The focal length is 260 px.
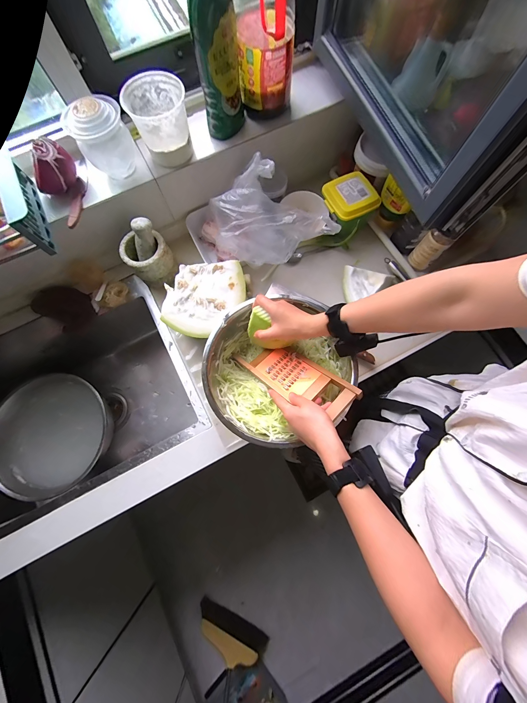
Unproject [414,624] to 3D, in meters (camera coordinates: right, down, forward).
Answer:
(0.144, 0.261, 0.248)

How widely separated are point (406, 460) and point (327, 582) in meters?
1.42

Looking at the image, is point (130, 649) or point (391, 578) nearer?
point (391, 578)

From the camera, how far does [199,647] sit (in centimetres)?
114.8

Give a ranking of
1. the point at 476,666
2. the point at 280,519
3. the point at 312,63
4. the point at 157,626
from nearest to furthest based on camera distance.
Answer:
the point at 476,666 < the point at 312,63 < the point at 157,626 < the point at 280,519

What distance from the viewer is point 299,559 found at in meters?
1.37

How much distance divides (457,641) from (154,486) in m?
0.52

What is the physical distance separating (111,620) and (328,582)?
1.03 metres

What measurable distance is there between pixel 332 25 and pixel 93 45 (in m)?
0.48

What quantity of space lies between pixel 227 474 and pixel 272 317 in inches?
45.55

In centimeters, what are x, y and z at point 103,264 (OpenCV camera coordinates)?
(-43.2, -23.6, 70.4)

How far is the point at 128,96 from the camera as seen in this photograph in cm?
49.1

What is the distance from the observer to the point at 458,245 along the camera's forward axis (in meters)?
0.69

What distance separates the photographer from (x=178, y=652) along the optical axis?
1057 millimetres

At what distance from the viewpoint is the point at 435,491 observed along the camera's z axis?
0.891 feet

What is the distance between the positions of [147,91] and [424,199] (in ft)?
1.85

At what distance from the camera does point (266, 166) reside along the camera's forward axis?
20.70 inches

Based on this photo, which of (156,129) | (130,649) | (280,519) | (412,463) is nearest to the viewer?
(412,463)

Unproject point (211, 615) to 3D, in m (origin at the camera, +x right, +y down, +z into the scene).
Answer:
(-0.226, 1.143, 1.124)

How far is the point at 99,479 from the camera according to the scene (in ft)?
1.87

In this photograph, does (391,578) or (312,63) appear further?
(312,63)

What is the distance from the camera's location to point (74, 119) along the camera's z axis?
1.511 feet

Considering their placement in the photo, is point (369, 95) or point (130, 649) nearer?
point (369, 95)
